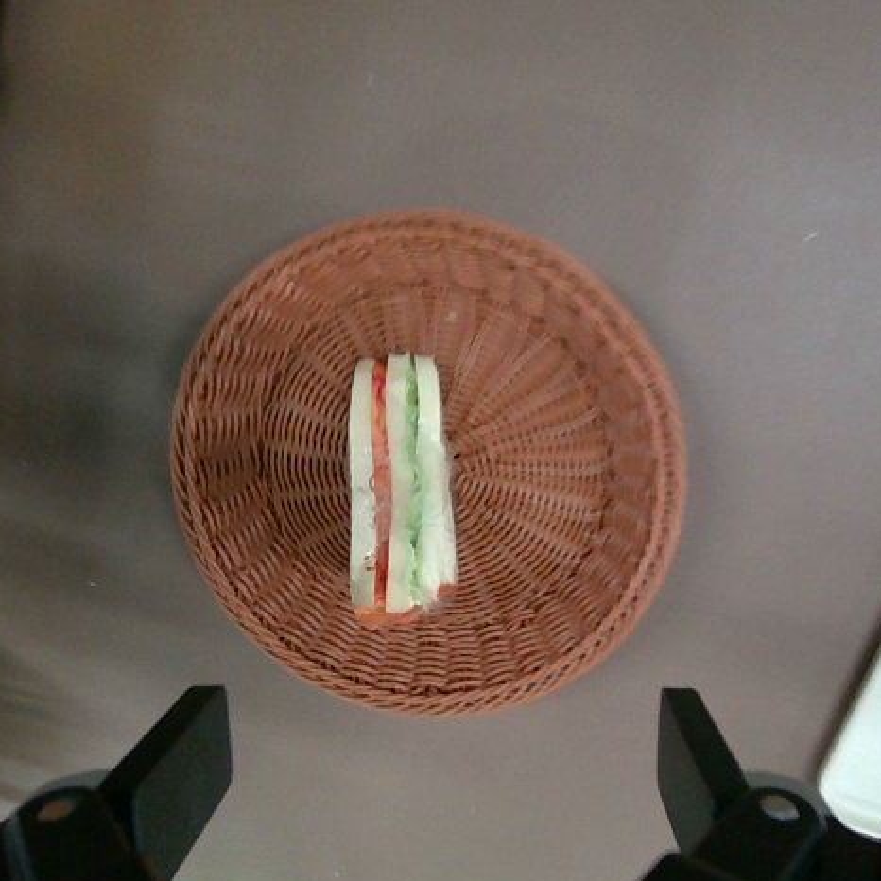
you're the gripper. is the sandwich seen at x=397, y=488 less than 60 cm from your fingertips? Yes.
